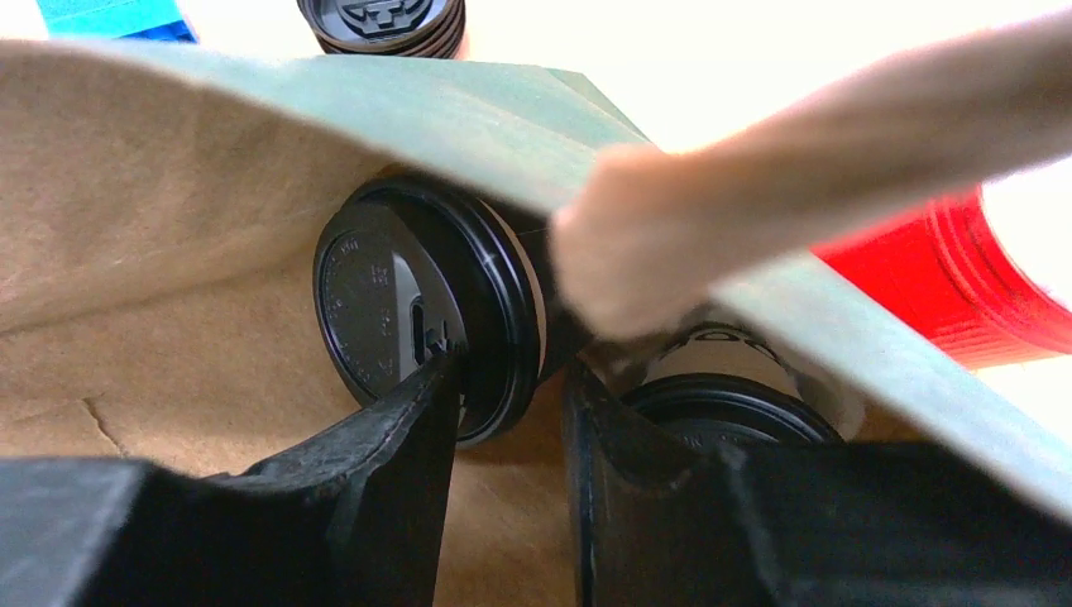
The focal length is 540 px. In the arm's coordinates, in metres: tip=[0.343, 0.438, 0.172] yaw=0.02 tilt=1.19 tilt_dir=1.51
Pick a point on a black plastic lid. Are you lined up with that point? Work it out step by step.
Black plastic lid: pixel (407, 28)
Going straight down, the gripper lands at: (508, 365)
Error right in the image: about -0.046 m
Error up in the image: about 0.212 m
Image right, in the arm's axes = (cos(yaw), sin(yaw)) = (cos(0.02), sin(0.02)) = (1.000, 0.020)
Image up, in the arm's axes = (-sin(yaw), cos(yaw)) = (-0.020, 1.000)
Move = error right * image right + error up * image up = -0.046 * (1.000, 0.020) + 0.212 * (-0.020, 1.000) = (-0.050, 0.211) m
Target = tip + move = (0.343, 0.438) + (-0.050, 0.211) = (0.293, 0.649) m
Length of the move = sqrt((-0.050)^2 + 0.211^2) = 0.217 m
Lined up (within 0.02 m)? 0.217 >= 0.02, so no
